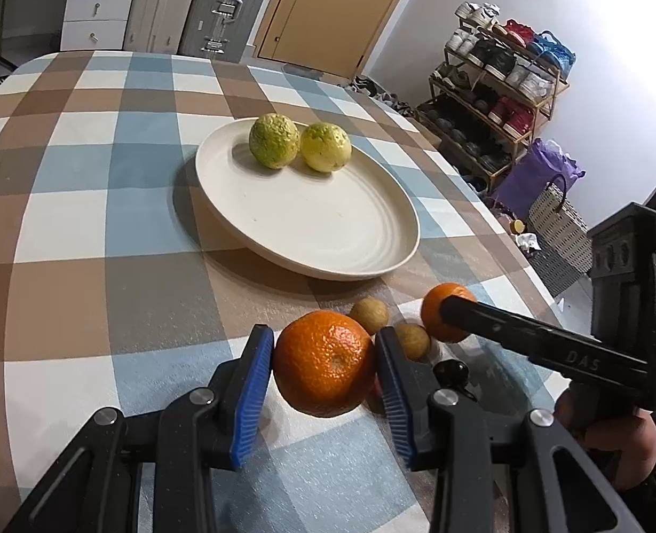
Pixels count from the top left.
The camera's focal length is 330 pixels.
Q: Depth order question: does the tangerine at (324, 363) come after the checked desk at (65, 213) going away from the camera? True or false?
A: false
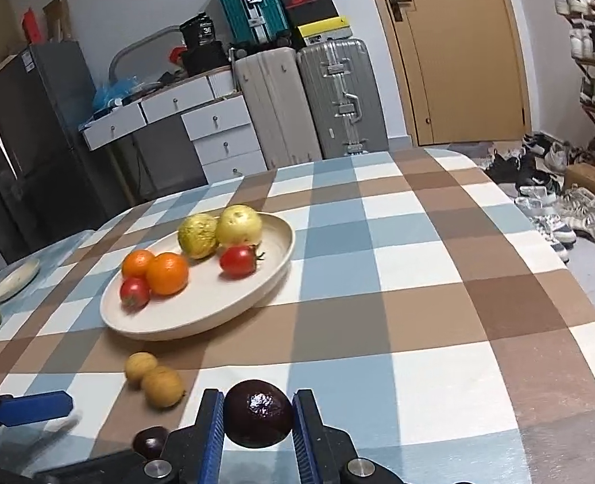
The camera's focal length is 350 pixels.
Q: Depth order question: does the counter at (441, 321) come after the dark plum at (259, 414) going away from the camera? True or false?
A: true
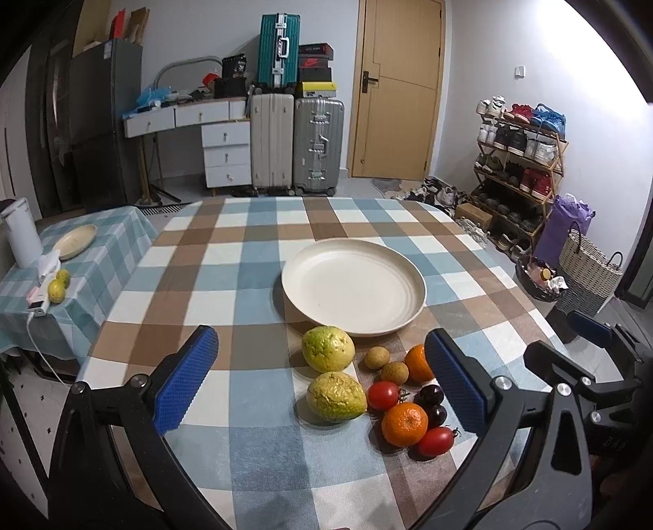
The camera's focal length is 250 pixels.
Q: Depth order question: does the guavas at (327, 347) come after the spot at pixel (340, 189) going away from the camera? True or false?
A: false
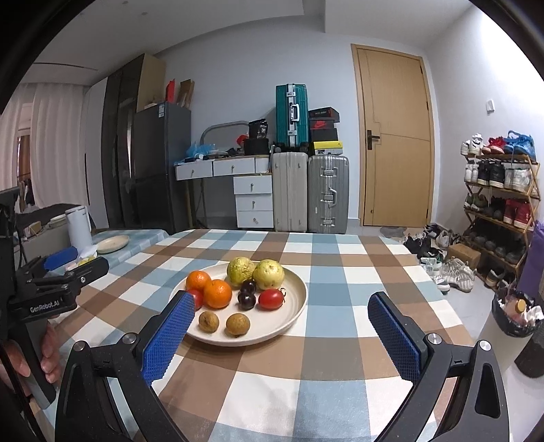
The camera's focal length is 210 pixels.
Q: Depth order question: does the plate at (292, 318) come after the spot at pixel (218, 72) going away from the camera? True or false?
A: false
